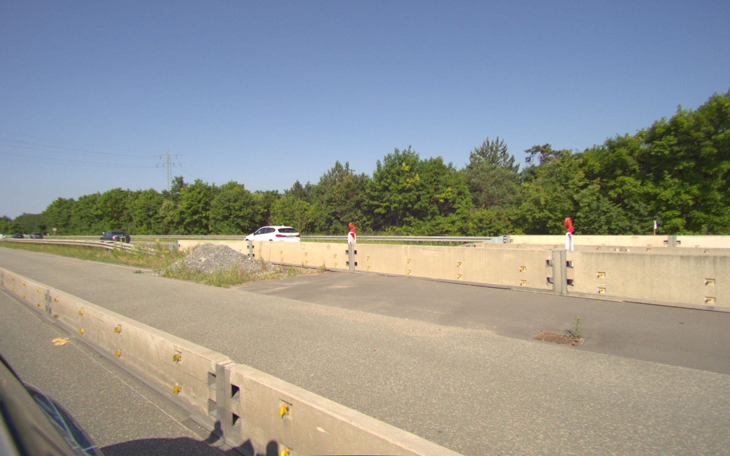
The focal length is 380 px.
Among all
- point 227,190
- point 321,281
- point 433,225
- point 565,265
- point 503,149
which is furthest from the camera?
point 227,190

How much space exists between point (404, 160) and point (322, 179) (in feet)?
111

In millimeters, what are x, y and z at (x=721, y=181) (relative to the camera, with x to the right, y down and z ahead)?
(20800, -2554, 21770)

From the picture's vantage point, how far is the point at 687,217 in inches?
919

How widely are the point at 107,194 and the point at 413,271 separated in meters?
87.6

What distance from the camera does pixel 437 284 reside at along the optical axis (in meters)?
9.17

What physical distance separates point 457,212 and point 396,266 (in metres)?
22.0

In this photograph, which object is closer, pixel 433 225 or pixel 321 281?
pixel 321 281

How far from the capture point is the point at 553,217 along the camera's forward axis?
27.7 metres

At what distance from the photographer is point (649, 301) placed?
652 centimetres

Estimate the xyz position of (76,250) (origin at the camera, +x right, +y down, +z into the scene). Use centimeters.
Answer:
(-2119, 172, 2838)

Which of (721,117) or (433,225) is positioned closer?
(721,117)

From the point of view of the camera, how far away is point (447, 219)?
30.9 meters

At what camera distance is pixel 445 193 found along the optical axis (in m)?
30.3

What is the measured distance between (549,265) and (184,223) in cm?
5630

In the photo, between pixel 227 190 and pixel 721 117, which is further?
pixel 227 190

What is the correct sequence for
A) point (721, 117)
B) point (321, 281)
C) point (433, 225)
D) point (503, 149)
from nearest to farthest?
point (321, 281), point (721, 117), point (433, 225), point (503, 149)

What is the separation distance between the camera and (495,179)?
36.7 meters

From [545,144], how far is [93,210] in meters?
88.6

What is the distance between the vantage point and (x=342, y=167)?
2385 inches

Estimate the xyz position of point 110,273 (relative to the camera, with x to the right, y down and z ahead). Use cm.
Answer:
(-941, 172, 1431)

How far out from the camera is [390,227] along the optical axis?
35443mm

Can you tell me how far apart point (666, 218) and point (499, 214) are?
9891 mm
